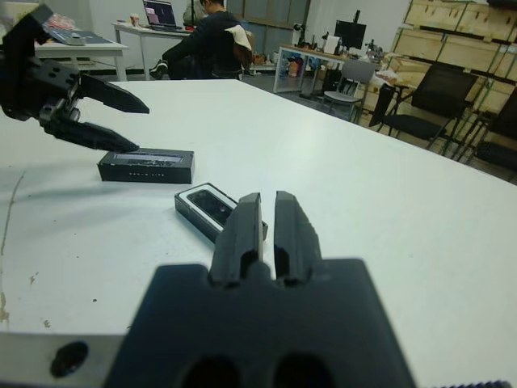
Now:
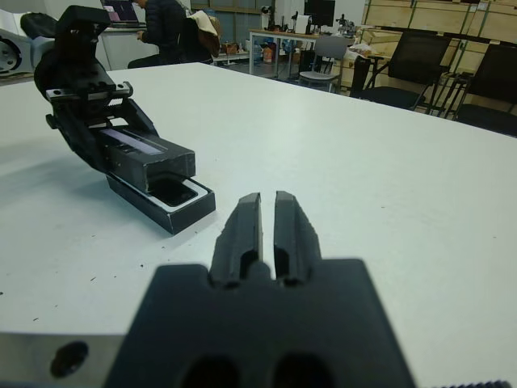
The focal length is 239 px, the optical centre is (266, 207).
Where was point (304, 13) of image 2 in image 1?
[335, 34]
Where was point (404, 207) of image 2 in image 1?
[431, 258]
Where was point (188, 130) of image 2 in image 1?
[234, 155]
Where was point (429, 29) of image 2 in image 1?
[456, 64]
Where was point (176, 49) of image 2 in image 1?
[209, 58]
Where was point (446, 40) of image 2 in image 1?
[472, 77]
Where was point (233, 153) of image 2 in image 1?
[276, 184]
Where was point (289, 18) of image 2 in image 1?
[319, 37]
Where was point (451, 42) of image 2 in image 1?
[478, 79]
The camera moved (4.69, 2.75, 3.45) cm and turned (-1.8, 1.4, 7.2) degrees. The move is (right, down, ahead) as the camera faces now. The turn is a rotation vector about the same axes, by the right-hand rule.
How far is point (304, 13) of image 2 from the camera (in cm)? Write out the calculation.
Match in image 1: (335, 34)
Lens distortion: small
Corrected for the turn = (335, 34) rotated by (1.8, -1.4, -7.2) degrees = (307, 16)
Parallax in x = 307 - 304 = 3 px, too small to triangulate
Depth by eye ≈ 356.4 cm
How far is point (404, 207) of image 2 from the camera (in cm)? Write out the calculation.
Match in image 1: (431, 258)
Lens distortion: small
Corrected for the turn = (431, 258) rotated by (1.8, -1.4, -7.2) degrees = (426, 229)
Parallax in x = 426 - 404 = 22 px
Pixels from centre = 426 - 266 = 160 px
Depth = (focal length * move right - pixels from centre * move ahead) / parallax = (239 * 4.69 - 160 * 3.45) / 22 = (1120.91 - 552) / 22 = 568.91 / 22 = 25.9 cm
